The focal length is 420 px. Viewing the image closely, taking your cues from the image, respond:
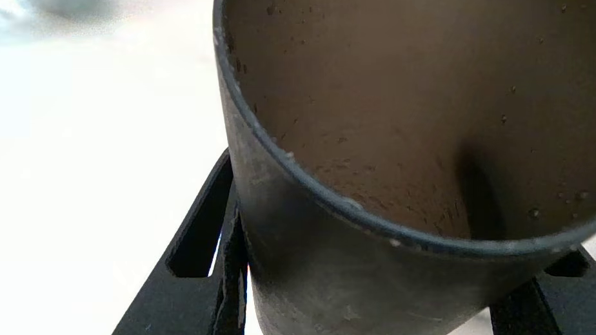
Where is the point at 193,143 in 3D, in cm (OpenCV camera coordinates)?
(-9.1, -2.1, 37.2)

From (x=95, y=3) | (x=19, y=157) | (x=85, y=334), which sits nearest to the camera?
(x=85, y=334)

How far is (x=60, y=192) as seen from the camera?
32.2 cm

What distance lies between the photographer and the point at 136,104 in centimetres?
39.9

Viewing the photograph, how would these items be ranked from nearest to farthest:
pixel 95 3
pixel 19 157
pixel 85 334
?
pixel 85 334 < pixel 19 157 < pixel 95 3

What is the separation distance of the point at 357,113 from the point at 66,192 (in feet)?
0.850

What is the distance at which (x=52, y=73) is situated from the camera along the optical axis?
416 millimetres

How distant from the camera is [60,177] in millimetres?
332

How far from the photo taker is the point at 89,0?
47.0cm

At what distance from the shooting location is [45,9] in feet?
1.541

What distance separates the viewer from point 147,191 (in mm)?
332

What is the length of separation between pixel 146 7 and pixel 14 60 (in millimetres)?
158

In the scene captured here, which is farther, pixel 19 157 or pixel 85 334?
pixel 19 157

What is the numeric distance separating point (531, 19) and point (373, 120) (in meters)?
0.063

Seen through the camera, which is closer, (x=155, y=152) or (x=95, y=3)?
(x=155, y=152)

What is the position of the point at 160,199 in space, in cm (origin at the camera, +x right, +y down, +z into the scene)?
(-10.4, 2.5, 32.7)

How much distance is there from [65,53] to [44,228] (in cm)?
22.0

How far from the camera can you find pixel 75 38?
1.508 feet

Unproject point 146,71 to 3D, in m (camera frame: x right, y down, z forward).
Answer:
(-0.152, -0.096, 0.433)

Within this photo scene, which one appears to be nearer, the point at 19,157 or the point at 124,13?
the point at 19,157

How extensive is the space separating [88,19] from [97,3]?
0.020 metres

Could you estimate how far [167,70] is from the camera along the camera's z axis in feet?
1.440

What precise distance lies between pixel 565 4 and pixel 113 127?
0.356m
